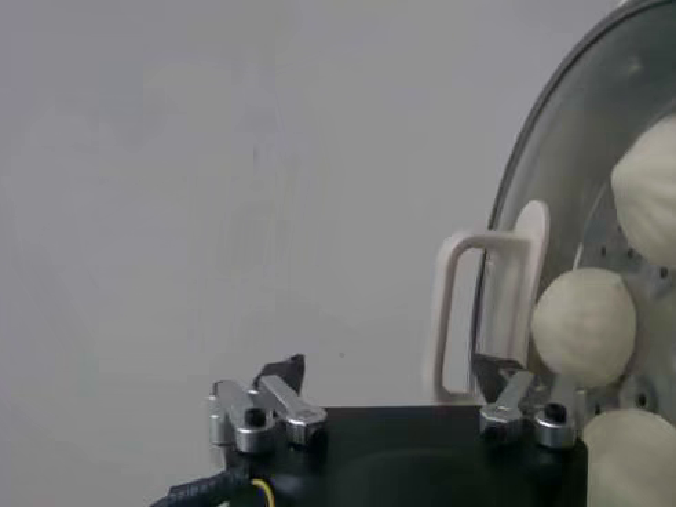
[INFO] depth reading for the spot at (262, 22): 554 millimeters
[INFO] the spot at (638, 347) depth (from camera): 254 millimeters
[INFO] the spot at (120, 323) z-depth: 566 millimeters
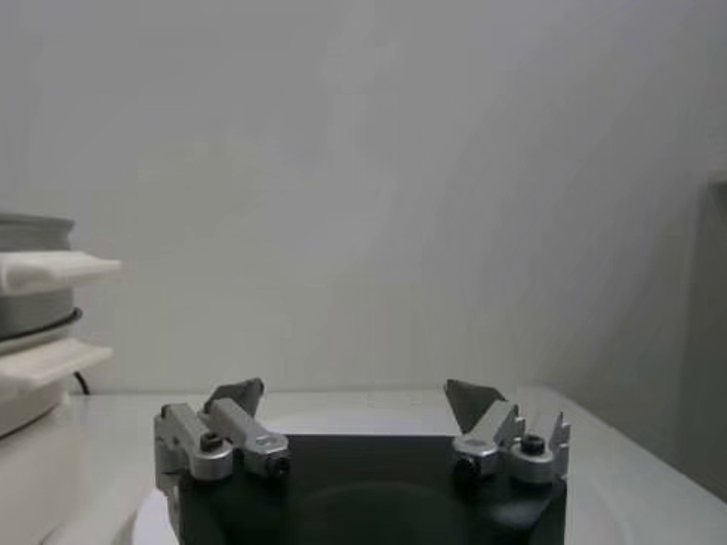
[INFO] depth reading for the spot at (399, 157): 638 millimeters
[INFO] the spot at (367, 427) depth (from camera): 526 millimeters
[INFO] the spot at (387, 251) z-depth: 645 millimeters
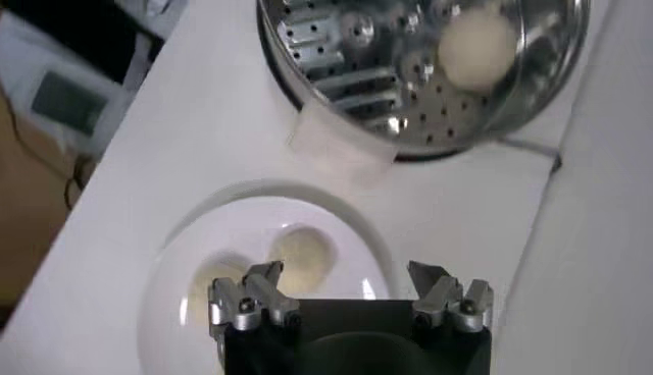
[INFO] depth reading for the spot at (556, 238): 470 millimeters
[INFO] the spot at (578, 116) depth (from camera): 522 millimeters
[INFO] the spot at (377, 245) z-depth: 468 millimeters
